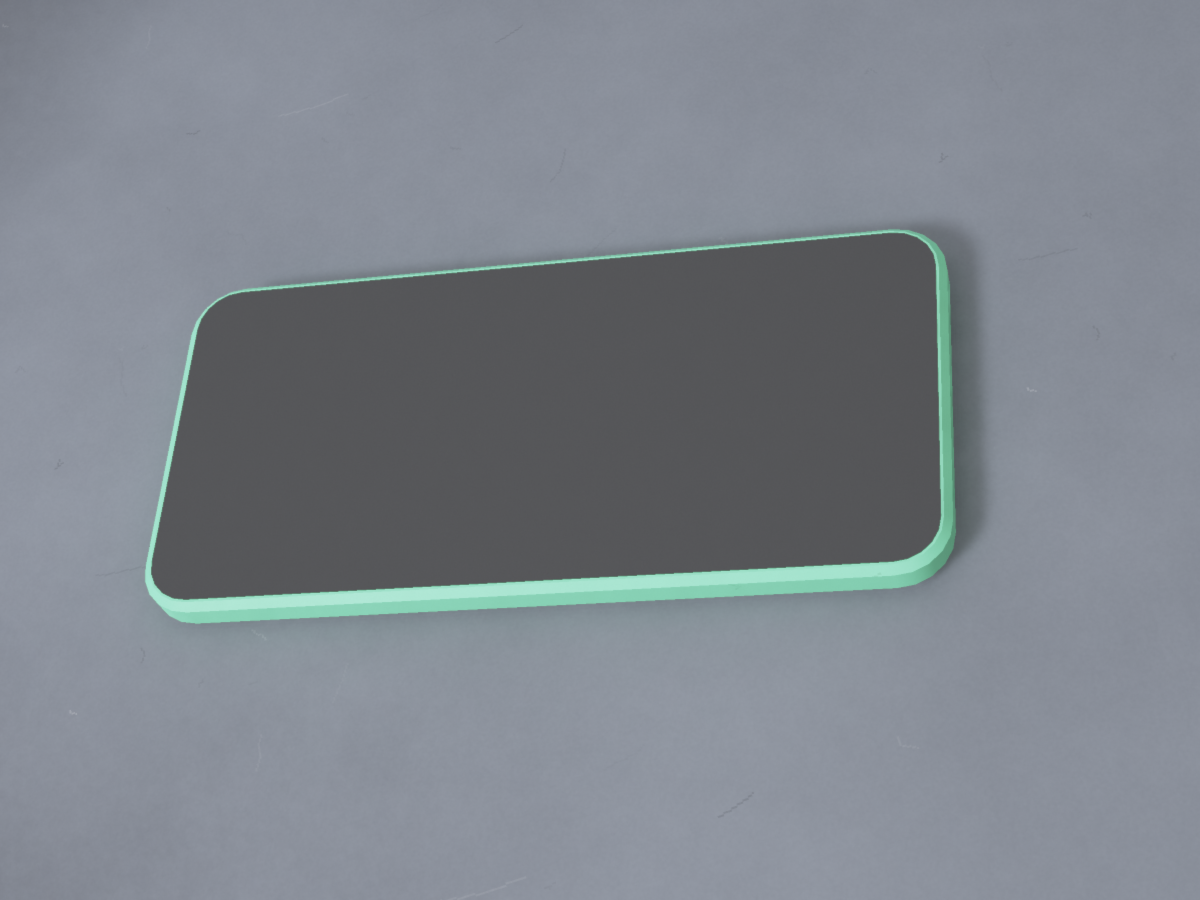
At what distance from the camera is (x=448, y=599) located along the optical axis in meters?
0.395

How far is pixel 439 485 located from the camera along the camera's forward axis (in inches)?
16.01

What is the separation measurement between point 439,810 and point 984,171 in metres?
0.170

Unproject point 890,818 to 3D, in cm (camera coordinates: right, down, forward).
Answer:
(5.0, 6.4, 35.8)

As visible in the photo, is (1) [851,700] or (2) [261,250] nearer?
(1) [851,700]

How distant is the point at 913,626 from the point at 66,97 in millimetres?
254

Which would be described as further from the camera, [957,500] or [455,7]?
[455,7]

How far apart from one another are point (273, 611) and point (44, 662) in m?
0.051

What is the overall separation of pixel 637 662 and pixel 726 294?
7.8 cm

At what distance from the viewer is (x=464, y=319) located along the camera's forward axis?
42.6cm

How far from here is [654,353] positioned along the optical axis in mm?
410

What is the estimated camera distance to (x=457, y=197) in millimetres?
455

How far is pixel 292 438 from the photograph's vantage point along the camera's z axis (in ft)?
1.382

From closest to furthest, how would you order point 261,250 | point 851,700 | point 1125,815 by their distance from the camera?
point 1125,815 < point 851,700 < point 261,250

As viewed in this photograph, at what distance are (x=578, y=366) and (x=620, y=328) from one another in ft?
0.038

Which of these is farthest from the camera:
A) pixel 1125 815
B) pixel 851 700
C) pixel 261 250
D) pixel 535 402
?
pixel 261 250

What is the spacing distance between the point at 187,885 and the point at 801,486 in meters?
0.137

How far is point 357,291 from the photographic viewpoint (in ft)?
1.434

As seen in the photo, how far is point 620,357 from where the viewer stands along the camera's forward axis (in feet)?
1.351

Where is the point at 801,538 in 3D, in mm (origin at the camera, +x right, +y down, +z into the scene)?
(37, 16, 381)

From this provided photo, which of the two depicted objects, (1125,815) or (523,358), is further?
(523,358)

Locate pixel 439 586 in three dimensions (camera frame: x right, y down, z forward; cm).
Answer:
(-3.1, 2.6, 39.5)

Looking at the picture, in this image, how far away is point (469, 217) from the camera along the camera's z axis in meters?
0.451
